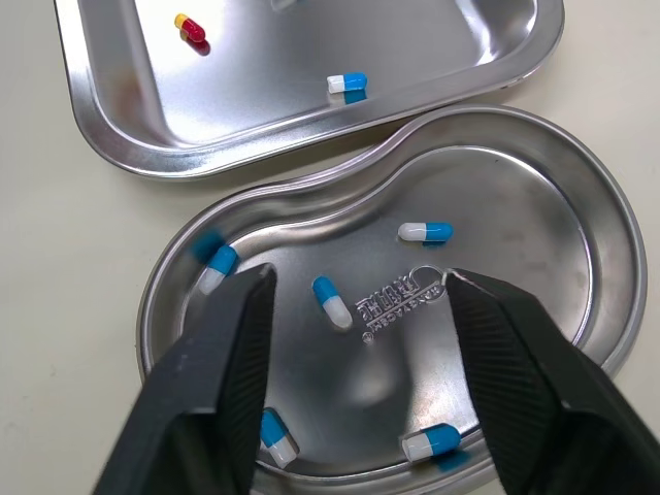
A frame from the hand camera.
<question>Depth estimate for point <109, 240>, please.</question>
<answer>16.8 cm.</answer>
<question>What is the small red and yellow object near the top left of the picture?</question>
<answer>A capsule pill</answer>
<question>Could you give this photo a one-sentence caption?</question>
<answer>A black robotic gripper hovers over a kidney-shaped metal dish holding blue and white capsules, with a second metal tray beside it.</answer>
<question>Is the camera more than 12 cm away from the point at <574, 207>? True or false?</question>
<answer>True.</answer>
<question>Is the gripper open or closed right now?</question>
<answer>Open</answer>
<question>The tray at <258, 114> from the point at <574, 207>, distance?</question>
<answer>14.4 cm.</answer>
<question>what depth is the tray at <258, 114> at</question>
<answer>18.7 cm.</answer>
